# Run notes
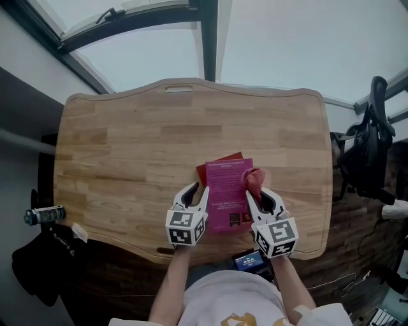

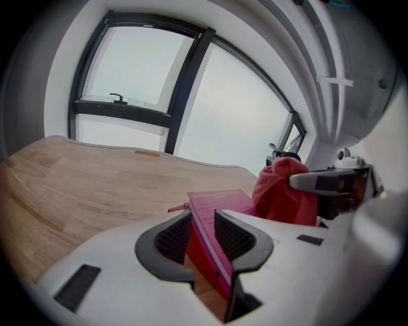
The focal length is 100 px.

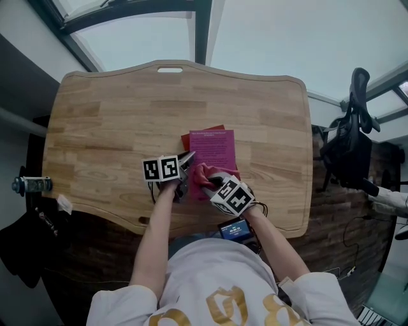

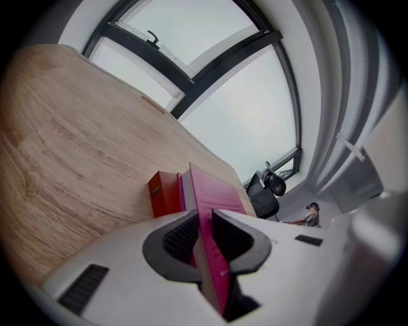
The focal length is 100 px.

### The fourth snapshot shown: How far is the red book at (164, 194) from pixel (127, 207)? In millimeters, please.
51

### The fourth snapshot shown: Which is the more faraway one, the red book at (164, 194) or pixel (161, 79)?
pixel (161, 79)

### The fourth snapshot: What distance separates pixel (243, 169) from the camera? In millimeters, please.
1375

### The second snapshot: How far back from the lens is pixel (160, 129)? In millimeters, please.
721

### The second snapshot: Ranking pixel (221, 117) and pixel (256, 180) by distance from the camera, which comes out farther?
pixel (221, 117)

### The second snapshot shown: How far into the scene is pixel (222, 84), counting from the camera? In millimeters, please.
742

